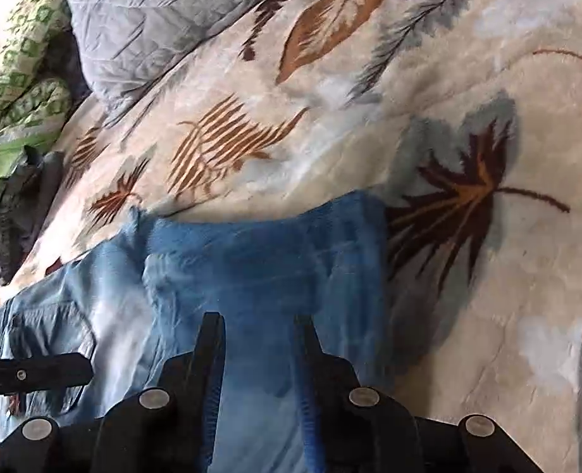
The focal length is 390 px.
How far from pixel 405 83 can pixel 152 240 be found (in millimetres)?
225

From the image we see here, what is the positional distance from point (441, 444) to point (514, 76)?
0.219m

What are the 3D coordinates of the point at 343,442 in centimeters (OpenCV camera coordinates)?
(1.2, 4.3, 7.4)

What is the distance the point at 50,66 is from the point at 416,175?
2.789 ft

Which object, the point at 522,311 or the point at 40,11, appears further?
the point at 40,11

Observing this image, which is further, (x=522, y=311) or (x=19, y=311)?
(x=19, y=311)

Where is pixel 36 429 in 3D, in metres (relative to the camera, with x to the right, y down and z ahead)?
(-0.051, 0.041, 0.061)

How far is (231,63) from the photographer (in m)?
0.436

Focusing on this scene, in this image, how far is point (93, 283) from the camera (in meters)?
0.309

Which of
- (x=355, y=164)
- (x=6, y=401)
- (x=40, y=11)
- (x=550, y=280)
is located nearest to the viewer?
(x=550, y=280)

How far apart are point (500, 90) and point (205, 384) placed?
0.746 feet

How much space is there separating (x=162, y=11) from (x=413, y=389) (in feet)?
1.729

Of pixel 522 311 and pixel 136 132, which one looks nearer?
pixel 522 311

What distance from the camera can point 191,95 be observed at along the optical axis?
17.80 inches

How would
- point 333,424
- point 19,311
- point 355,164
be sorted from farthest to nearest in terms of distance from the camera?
point 19,311 > point 355,164 > point 333,424

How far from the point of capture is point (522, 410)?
5.12 inches

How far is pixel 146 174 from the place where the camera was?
41.8 centimetres

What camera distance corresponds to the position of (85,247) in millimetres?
405

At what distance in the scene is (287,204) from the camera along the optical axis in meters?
0.261

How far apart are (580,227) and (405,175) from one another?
0.106 m

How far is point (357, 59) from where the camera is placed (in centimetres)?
30.4

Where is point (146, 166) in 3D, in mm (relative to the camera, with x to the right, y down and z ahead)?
(-168, -82, 428)

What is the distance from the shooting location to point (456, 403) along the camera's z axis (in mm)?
146
